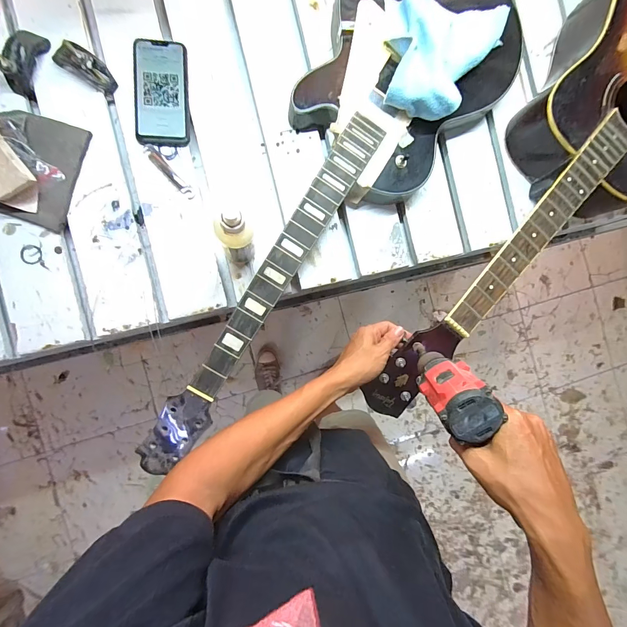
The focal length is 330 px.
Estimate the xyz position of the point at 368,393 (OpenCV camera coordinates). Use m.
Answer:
(0.088, 0.128, 0.523)

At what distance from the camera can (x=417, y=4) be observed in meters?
0.466

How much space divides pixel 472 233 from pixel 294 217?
32.7cm

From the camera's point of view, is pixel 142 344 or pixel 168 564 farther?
pixel 142 344

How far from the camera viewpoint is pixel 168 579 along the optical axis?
0.739ft

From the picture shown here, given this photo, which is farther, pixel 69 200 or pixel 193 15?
pixel 193 15

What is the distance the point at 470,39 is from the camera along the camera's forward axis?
1.554 feet

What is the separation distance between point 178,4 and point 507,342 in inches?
60.76

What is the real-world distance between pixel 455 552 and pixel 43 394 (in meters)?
1.745

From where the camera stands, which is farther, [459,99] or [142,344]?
[142,344]

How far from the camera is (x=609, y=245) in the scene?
1.498 meters

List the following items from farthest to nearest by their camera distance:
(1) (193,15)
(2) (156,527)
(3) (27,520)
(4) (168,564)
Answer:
(3) (27,520) → (1) (193,15) → (2) (156,527) → (4) (168,564)

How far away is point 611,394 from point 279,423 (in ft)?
5.928

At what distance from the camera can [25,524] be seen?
3.777ft

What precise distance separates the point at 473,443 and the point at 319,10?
68.2 centimetres

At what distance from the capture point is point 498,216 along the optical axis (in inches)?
23.04

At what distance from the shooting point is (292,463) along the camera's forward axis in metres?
0.430

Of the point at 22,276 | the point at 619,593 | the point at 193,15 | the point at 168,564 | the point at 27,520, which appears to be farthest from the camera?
the point at 619,593

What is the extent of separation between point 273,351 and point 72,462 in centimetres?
82.1

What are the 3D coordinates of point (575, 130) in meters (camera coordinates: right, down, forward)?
(0.394, -0.276, 0.493)

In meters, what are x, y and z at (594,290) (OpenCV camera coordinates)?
(1.286, -0.106, 1.501)

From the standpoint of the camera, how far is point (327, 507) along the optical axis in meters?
0.337

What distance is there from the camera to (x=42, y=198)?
0.457 m
